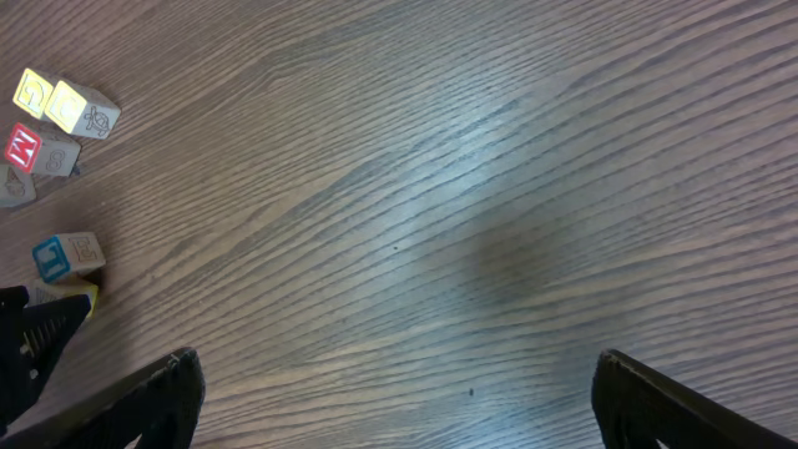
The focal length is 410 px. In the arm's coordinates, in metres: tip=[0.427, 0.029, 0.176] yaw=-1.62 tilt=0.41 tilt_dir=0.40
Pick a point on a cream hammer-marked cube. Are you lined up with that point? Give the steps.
Cream hammer-marked cube: at (38, 82)
Going straight down, the gripper lands at: (447, 259)
Error right in the picture ≈ -0.305 m
Error up in the picture ≈ 0.126 m
Picture right, in the arm's axes = (cos(yaw), sin(yaw)) = (cos(-1.62), sin(-1.62)) = (-0.049, -0.999)
Picture up, in the arm's axes = (-sin(yaw), cos(yaw)) = (0.999, -0.049)
Move = error right * picture right + error up * picture up = -0.305 * (-0.049, -0.999) + 0.126 * (0.999, -0.049) = (0.141, 0.299) m
New position = tip + move = (0.427, 0.029) + (0.141, 0.299) = (0.568, 0.328) m
Length of the move = sqrt(0.141^2 + 0.299^2) = 0.331 m
Lined up (within 0.02 m)? 0.331 >= 0.02, so no
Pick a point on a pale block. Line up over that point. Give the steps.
Pale block: at (43, 151)
Going straight down, the gripper lands at: (447, 259)
Error right in the picture ≈ -0.309 m
Error up in the picture ≈ 0.076 m
Picture right, in the arm's axes = (cos(yaw), sin(yaw)) = (cos(-1.62), sin(-1.62)) = (-0.049, -0.999)
Picture up, in the arm's axes = (-sin(yaw), cos(yaw)) = (0.999, -0.049)
Move = error right * picture right + error up * picture up = -0.309 * (-0.049, -0.999) + 0.076 * (0.999, -0.049) = (0.091, 0.305) m
New position = tip + move = (0.427, 0.029) + (0.091, 0.305) = (0.518, 0.334) m
Length of the move = sqrt(0.091^2 + 0.305^2) = 0.318 m
Lined up before moving (within 0.02 m)? 0.318 >= 0.02, so no
